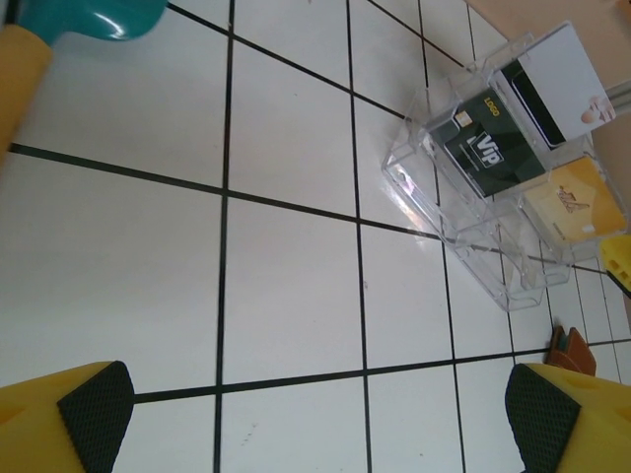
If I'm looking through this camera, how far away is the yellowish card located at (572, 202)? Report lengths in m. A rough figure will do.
Close to 0.33 m.

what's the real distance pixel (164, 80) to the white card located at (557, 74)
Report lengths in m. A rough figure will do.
It's about 0.27 m.

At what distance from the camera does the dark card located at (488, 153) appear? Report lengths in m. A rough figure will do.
0.30 m, roughly.

